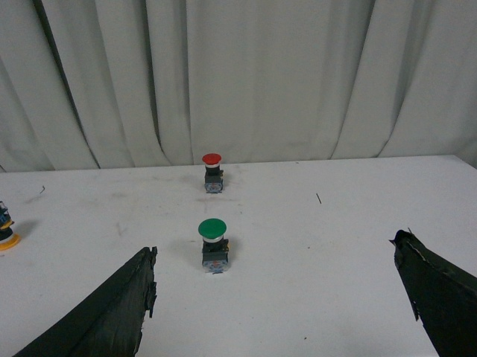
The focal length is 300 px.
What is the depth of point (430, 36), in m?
0.550
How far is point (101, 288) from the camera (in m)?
0.077
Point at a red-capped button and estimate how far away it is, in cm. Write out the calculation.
Pixel: (211, 159)
Edge pixels: (202, 159), (220, 159)
Size in pixels = 220 - 202 = 18 px
Physical size ≈ 3.7 cm
Depth = focal length · physical size / size in pixels = 300 · 3.7 / 18 = 61.7 cm
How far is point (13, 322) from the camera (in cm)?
37.3
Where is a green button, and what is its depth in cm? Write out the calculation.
Pixel: (212, 228)
Edge pixels: (199, 232), (225, 224)
Size in pixels = √((225 - 199)² + (232 - 224)²) = 27 px
Physical size ≈ 3.8 cm
Depth = focal length · physical size / size in pixels = 300 · 3.8 / 27 = 42.2 cm
